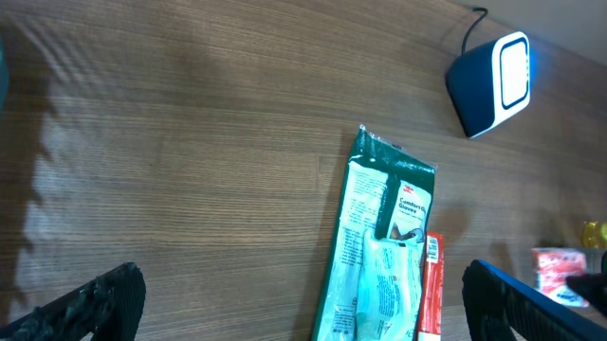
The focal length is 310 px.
Please tell me the depth of the surface at x=16, y=26 as seen from the camera.
1) 533 mm
2) 255 mm
2
Please tell me the depth of the surface at x=220, y=93 as seen from the camera.
1) 78 mm
2) 316 mm
3) 157 mm
2
Please tell me the depth of the surface at x=147, y=38 as seen from the camera.
1) 2947 mm
2) 1369 mm
3) 295 mm
4) 636 mm
3
Please tell me the depth of the surface at x=467, y=206 as seen from the camera.
1) 440 mm
2) 170 mm
3) 707 mm
4) 274 mm
1
Please tell me the depth of the surface at x=414, y=193 as seen from the camera.
1) 384 mm
2) 205 mm
3) 109 mm
1
